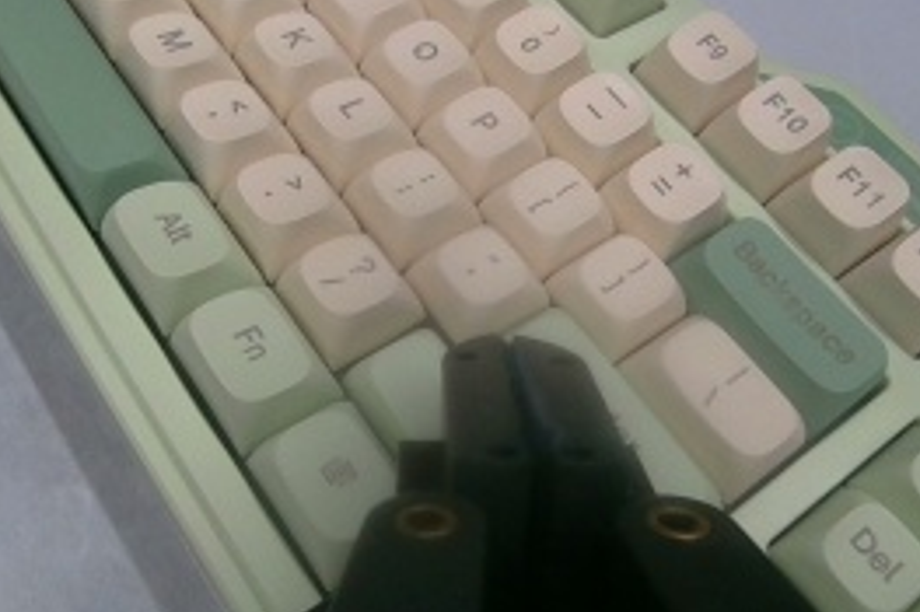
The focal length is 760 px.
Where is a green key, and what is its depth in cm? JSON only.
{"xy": [757, 288], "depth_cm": 12.3}
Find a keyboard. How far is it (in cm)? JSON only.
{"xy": [334, 166], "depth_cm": 12.9}
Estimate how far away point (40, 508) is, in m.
0.12
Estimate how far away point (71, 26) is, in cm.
13.3
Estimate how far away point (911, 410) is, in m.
0.12
